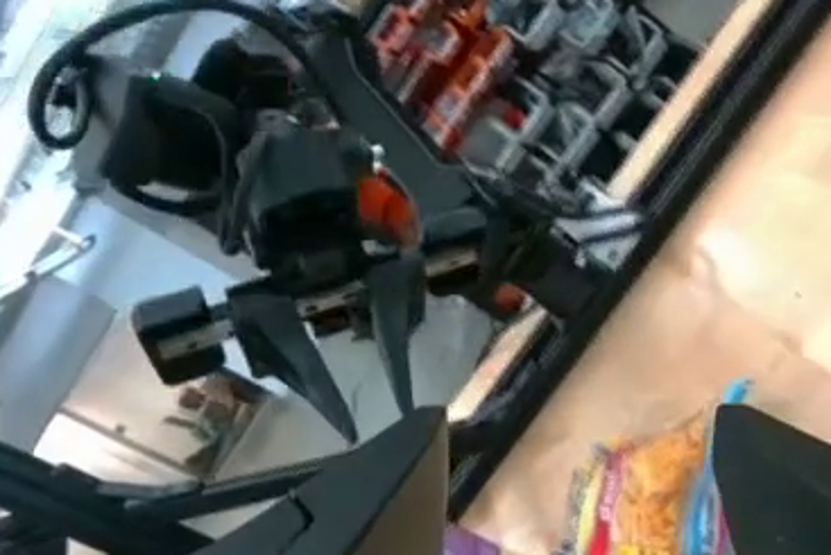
Q: For alignment with the snack packet, would you move the gripper left or right? Tell me briefly.
A: Looks like right.
Q: How much farther forward along the gripper's axis is the snack packet than the fingertips? Roughly is fine. Tell me briefly.
A: It's 0.18m.
